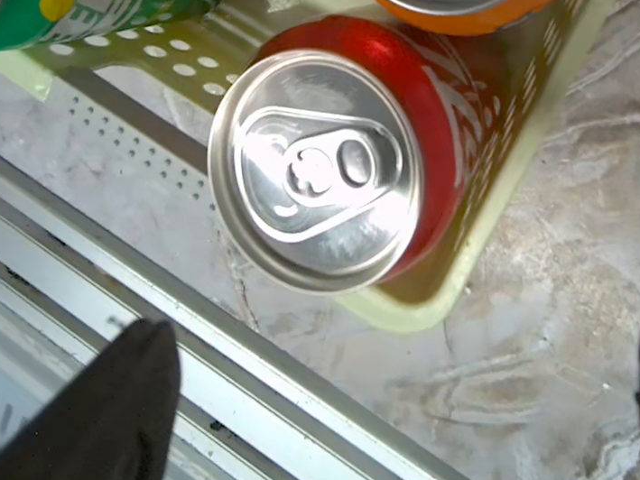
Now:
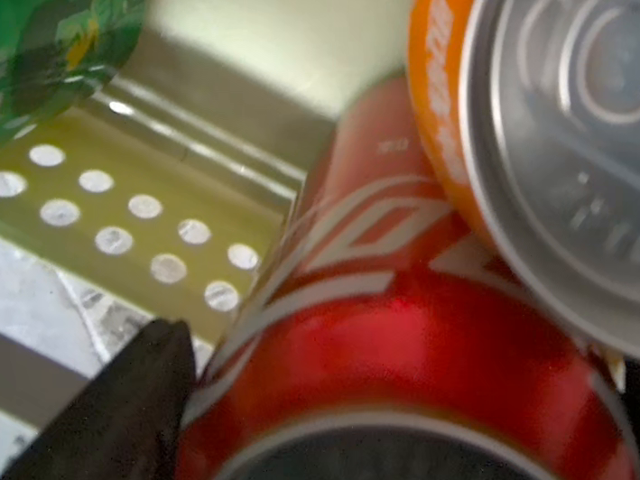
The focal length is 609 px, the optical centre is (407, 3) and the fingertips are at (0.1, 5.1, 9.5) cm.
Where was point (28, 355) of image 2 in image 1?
[164, 122]
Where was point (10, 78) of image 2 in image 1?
out of view
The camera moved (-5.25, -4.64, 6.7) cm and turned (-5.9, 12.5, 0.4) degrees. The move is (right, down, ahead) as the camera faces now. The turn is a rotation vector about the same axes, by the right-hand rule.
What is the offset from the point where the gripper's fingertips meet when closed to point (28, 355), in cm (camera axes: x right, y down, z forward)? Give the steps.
Match in image 1: (164, 122)
Lens distortion: small
Corrected for the turn = (164, 122) rotated by (5.9, -12.5, -0.4) degrees = (-1, 71)
Parallax in y = 71 − 355 = -284 px
Pixels from centre = 71 − 3 = 68 px
Depth = (focal length × move down − pixels from centre × move ahead) ÷ parallax = (609 × (-4.64) − 68 × 6.7) ÷ (-284) = (-2825.76 − 455.6) ÷ (-284) = -3281.36 ÷ (-284) = 11.6 cm
Right of the camera ≈ -7.2 cm
Down from the camera ≈ 6.3 cm
From the fingertips = (right, down, depth) − fingertips = (-7.2, 6.3, 11.6) − (0.1, 5.1, 9.5) = (-7.3, 1.2, 2.1) cm
Between the fingers? no
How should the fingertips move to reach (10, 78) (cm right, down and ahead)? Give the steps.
Match in image 1: out of view, so can't triangulate
Depth by eye ≈ 11.8 cm
Right of the camera = (x − centre x) × depth ÷ focal length = (10 − 407) × 11.8 ÷ 609 = -7.7 cm
Down from the camera = (y − centre y) × depth ÷ focal length = (78 − 3) × 11.8 ÷ 609 = 1.5 cm
From the fingertips = (right, down, depth) − fingertips = (-7.7, 1.5, 11.8) − (0.1, 5.1, 9.5) = (-7.8, -3.6, 2.3) cm
Between the fingers? no
